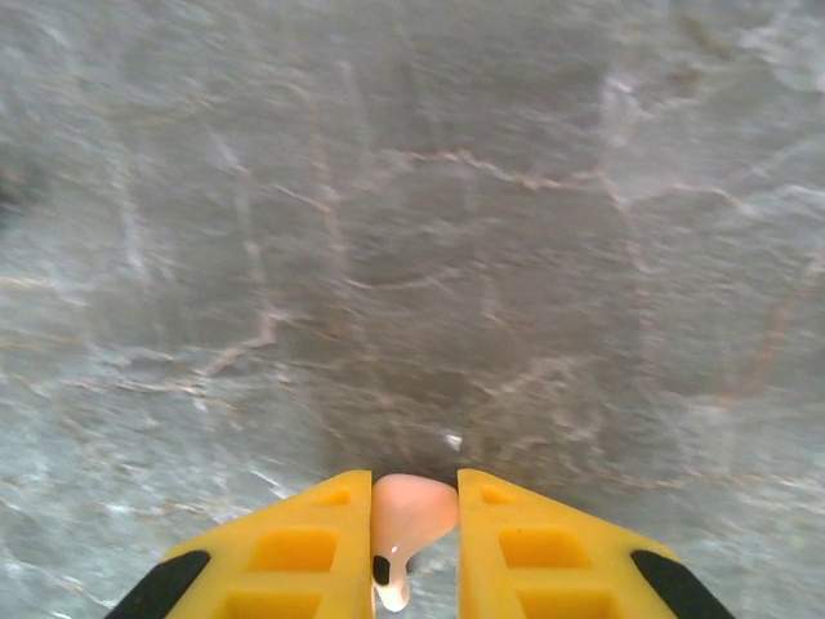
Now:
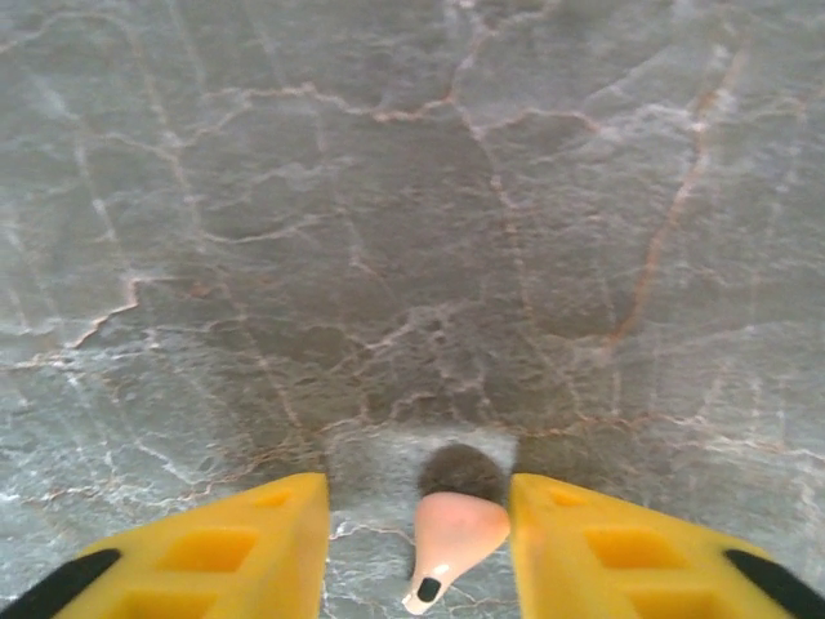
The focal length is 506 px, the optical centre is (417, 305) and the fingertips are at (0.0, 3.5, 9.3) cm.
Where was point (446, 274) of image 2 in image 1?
[574, 329]
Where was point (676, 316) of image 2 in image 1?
[795, 382]
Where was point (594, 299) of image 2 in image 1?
[716, 361]
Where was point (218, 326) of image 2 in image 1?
[347, 365]
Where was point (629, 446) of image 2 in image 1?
[736, 504]
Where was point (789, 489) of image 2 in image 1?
out of view
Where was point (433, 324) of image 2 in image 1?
[555, 375]
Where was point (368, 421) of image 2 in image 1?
[479, 461]
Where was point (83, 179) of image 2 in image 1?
[241, 225]
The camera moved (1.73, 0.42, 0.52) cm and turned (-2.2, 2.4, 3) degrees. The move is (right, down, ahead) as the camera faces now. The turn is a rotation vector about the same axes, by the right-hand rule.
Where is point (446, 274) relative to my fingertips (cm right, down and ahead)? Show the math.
Match in image 1: (574, 329)
Lens distortion: small
With the camera's turn undone = (574, 329) rotated by (2.2, -2.4, -3) degrees = (551, 302)
Parallax in x = 551 - 446 = 105 px
Pixels from centre = 551 - 417 = 134 px
Depth = (focal length * move right - pixels from centre * move ahead) / parallax = (506 * 1.73 - 134 * 0.52) / 105 = (875.38 - 69.68) / 105 = 805.7 / 105 = 7.7 cm
Right of the camera = (x - centre x) * depth / focal length = (446 - 417) * 7.7 / 506 = 0.4 cm
Down from the camera = (y - centre y) * depth / focal length = (274 - 305) * 7.7 / 506 = -0.5 cm
From the fingertips = (right, down, depth) - fingertips = (0.4, -0.5, 7.7) - (0.0, 3.5, 9.3) = (0.4, -4.0, -1.6) cm
Is that point where the fingertips would close? no
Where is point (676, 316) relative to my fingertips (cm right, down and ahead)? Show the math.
Match in image 1: (795, 382)
Lens distortion: small
With the camera's turn undone = (795, 382) rotated by (2.2, -2.4, -3) degrees = (764, 342)
Parallax in x = 764 - 676 = 88 px
Pixels from centre = 764 - 417 = 347 px
Depth = (focal length * move right - pixels from centre * move ahead) / parallax = (506 * 1.73 - 347 * 0.52) / 88 = (875.38 - 180.44) / 88 = 694.94 / 88 = 7.9 cm
Right of the camera = (x - centre x) * depth / focal length = (676 - 417) * 7.9 / 506 = 4.0 cm
Down from the camera = (y - centre y) * depth / focal length = (316 - 305) * 7.9 / 506 = 0.2 cm
From the fingertips = (right, down, depth) - fingertips = (4.0, 0.2, 7.9) - (0.0, 3.5, 9.3) = (4.0, -3.3, -1.4) cm
Is that point where the fingertips would close? no
